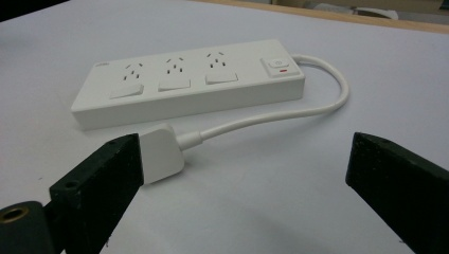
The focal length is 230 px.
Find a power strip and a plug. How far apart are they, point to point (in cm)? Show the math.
Power strip: at (208, 79), depth ~ 21.2 cm
Plug: at (162, 157), depth ~ 15.7 cm
Gap in the image plane ~ 6.9 cm
Depth gap = 21.2 - 15.7 = 5.5 cm
Distance = sqrt(gap in the image plane**2 + depth gap**2) = sqrt(6.9**2 + 5.5**2) = 8.8 cm
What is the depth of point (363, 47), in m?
0.288
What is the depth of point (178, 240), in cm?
13.6
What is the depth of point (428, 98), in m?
0.210
